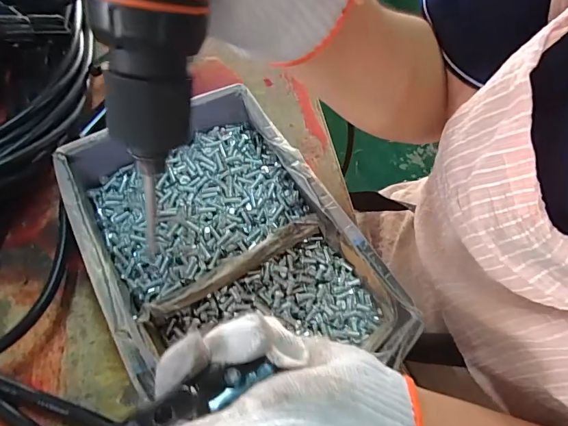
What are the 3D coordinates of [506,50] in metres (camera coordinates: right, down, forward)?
(0.149, -0.109, 0.262)

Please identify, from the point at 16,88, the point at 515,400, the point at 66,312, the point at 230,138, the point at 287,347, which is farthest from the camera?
the point at 16,88

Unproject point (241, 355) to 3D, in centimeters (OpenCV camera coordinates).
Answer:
(-2.1, 7.1, 19.4)

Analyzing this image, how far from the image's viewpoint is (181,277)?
0.978ft

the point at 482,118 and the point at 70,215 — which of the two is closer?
the point at 482,118

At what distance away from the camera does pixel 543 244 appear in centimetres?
18.4

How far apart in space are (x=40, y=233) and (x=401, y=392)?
306 millimetres

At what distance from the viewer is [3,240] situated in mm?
324

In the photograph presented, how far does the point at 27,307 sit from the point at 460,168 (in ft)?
1.052

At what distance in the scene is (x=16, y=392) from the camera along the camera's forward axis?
255 millimetres

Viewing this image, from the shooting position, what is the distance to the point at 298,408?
0.548 feet

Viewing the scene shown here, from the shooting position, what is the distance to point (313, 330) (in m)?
0.274

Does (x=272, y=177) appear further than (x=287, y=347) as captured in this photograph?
Yes

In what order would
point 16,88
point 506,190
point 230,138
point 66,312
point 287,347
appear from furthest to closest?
point 16,88 > point 230,138 > point 66,312 > point 287,347 > point 506,190

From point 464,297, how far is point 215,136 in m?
0.241

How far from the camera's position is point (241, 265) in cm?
28.5

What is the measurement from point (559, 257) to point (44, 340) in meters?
0.329

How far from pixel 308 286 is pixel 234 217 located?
0.085 m

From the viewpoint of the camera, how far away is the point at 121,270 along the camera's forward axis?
0.978 ft

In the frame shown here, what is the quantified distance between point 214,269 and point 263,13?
190mm

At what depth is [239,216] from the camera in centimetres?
32.6

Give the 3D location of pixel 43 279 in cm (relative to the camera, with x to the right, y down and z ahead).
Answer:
(-19.2, 5.3, 31.2)

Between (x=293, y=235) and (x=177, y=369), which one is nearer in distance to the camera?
(x=177, y=369)
